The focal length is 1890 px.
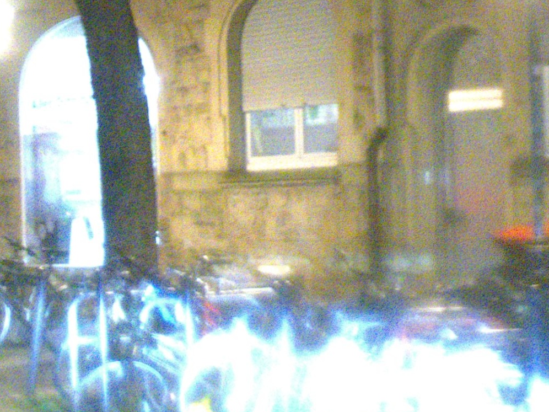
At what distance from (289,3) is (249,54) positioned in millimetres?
863

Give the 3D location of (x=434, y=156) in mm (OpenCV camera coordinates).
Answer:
(1559, -482, 18478)

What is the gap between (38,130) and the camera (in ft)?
79.4

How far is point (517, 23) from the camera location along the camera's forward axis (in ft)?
57.0

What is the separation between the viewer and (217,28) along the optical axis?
21.4 meters

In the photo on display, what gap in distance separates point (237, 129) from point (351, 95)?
1955 mm

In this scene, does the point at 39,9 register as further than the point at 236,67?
Yes

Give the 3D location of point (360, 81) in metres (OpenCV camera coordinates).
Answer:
(0.88, -1.25, 19.18)

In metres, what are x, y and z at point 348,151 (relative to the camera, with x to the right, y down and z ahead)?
(0.78, -0.57, 19.84)

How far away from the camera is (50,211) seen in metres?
24.0

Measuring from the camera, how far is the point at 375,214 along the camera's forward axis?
1904cm

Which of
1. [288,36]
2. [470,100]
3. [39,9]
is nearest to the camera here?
[470,100]

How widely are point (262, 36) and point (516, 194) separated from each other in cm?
457

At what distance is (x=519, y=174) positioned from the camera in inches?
682

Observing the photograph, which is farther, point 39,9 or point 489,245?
point 39,9

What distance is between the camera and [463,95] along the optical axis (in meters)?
18.4

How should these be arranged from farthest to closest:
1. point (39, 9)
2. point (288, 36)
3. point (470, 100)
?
1. point (39, 9)
2. point (288, 36)
3. point (470, 100)

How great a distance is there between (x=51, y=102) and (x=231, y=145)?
391cm

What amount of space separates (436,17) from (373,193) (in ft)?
6.23

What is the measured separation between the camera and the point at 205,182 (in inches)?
852

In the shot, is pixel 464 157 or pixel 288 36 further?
pixel 288 36

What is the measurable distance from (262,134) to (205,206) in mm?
1184

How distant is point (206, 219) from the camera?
70.5 feet
